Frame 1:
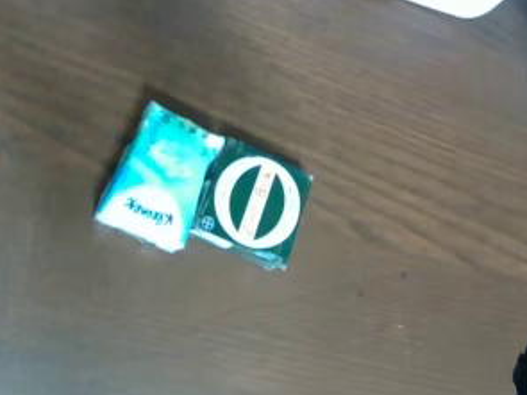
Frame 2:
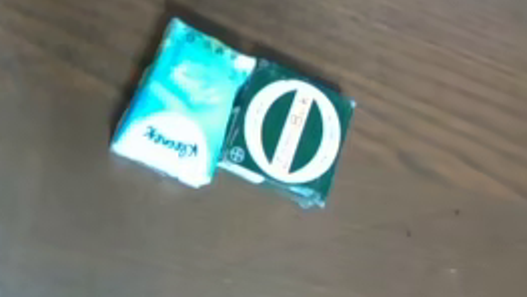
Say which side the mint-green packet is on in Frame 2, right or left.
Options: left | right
left
